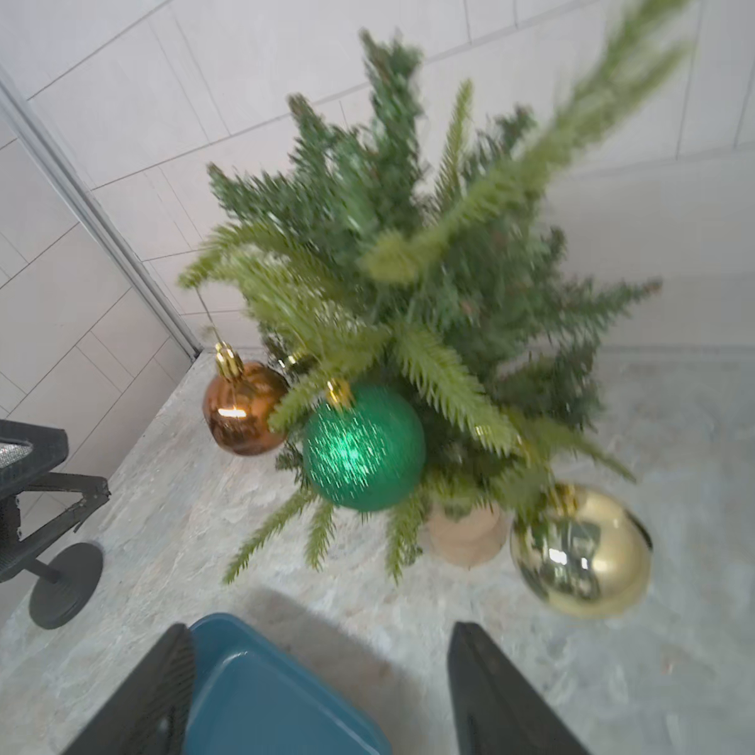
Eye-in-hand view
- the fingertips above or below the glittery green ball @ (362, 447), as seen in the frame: Below
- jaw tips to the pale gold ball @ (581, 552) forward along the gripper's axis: 7.8 cm
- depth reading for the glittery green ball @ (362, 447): 18.2 cm
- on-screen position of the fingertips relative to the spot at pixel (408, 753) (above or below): Above
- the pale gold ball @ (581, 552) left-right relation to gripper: Right
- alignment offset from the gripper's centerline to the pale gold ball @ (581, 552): Right by 11.5 cm / down by 5.3 cm
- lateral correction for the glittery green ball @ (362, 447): Right
